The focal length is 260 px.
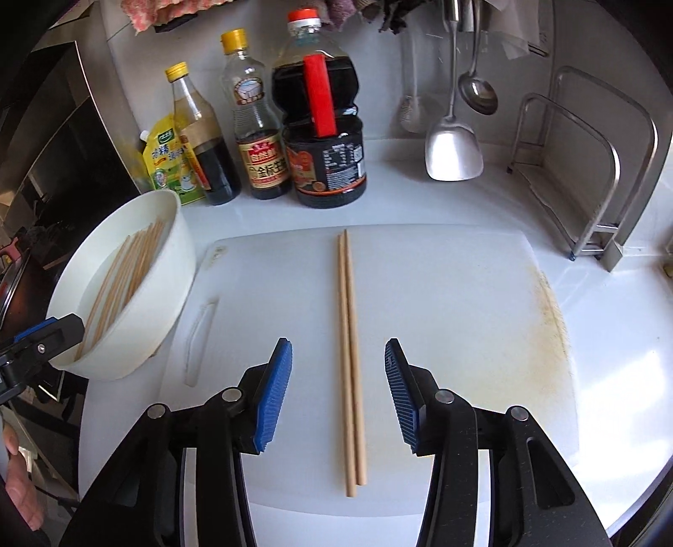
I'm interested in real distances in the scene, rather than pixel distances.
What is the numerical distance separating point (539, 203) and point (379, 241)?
0.294 m

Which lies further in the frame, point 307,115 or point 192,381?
point 307,115

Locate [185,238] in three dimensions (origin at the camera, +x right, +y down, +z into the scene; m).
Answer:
(-0.172, -0.055, 0.253)

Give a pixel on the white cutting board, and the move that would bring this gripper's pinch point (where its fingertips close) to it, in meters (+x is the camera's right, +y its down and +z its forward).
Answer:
[442, 303], offset (0.090, -0.022, 0.084)

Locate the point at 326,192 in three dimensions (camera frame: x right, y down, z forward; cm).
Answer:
(-1.4, -11.8, 30.7)

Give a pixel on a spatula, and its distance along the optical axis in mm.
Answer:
[452, 147], 298 mm

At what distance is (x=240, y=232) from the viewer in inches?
12.87

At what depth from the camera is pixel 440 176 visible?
0.329 metres

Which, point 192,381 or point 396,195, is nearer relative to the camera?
point 192,381

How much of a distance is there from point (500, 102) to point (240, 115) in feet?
1.318

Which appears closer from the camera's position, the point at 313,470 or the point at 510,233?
the point at 313,470

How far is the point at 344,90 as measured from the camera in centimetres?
22.1

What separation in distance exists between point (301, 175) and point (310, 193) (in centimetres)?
2.8

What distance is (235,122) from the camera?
0.273 m

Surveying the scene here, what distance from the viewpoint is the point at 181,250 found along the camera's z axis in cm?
23.9

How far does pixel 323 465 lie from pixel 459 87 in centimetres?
44.0

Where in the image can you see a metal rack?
[589,177]

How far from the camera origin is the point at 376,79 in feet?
0.957

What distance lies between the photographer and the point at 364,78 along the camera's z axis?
0.957 ft

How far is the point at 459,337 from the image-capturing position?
0.193 metres
